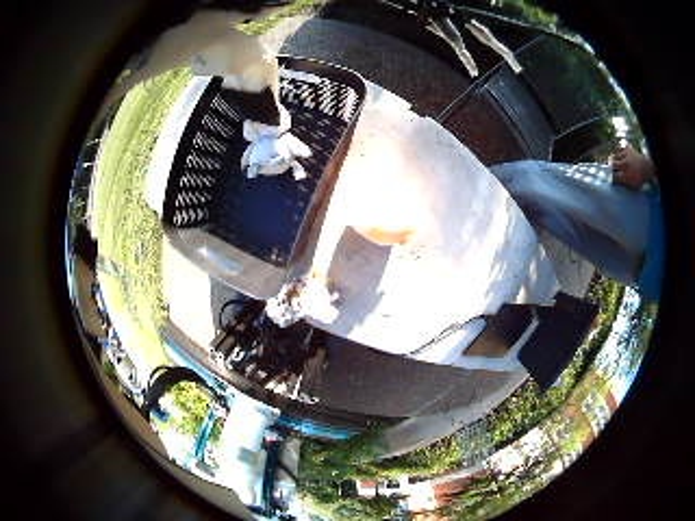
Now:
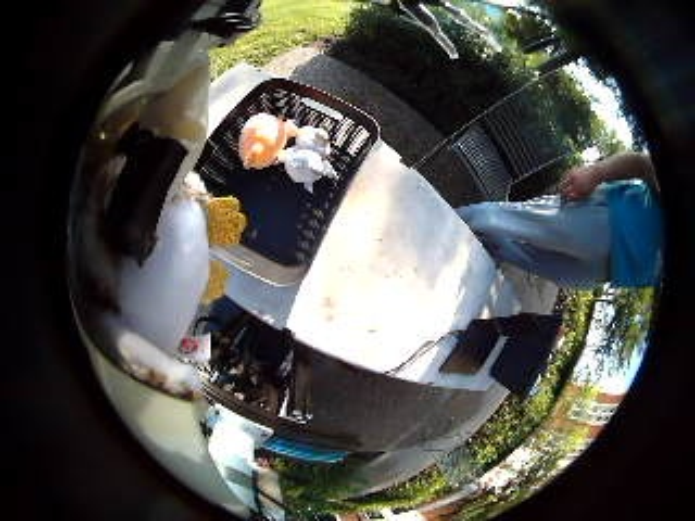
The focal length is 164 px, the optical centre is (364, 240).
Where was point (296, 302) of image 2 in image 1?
[302, 288]
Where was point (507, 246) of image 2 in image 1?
[552, 215]
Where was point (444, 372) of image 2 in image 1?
[468, 354]
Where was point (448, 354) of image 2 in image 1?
[474, 337]
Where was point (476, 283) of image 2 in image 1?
[514, 258]
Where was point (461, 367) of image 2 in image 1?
[487, 349]
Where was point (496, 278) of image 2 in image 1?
[537, 254]
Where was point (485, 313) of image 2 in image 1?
[520, 295]
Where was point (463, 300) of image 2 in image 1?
[497, 279]
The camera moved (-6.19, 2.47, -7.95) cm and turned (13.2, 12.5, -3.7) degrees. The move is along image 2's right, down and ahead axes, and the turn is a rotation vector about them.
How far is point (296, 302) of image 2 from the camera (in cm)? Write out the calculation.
Same point in image 1: (302, 288)
Lens distortion: small
Corrected for the turn = (302, 288) rotated by (-13.2, -12.5, 3.7) degrees = (241, 336)
Shift in x = 241 − 296 = -55 px
Pixels from centre = 241 − 364 = -123 px
Depth = (focal length × move right − pixels from centre × move ahead) ÷ shift = (164 × (-6.19) − (-123) × (-7.95)) ÷ (-55) = (-1015.16 − 977.85) ÷ (-55) = -1993.01 ÷ (-55) = 36.2 cm
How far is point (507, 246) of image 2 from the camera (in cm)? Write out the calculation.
Same point in image 1: (552, 215)
Lens distortion: too large to triangulate
Depth by eye ≈ 69.3 cm
